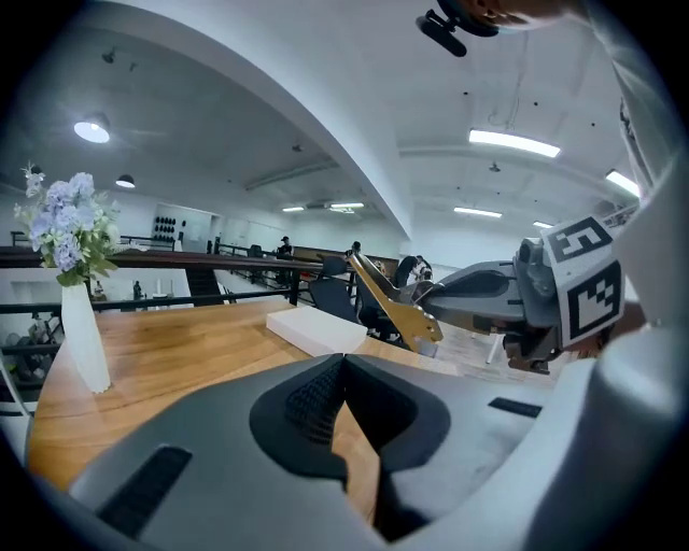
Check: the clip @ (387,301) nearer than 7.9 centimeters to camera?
no
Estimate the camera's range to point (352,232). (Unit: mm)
5580 millimeters
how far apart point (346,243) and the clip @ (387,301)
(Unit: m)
5.607 meters
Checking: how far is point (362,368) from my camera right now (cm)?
8.7 centimeters
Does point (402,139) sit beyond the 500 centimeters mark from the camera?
no
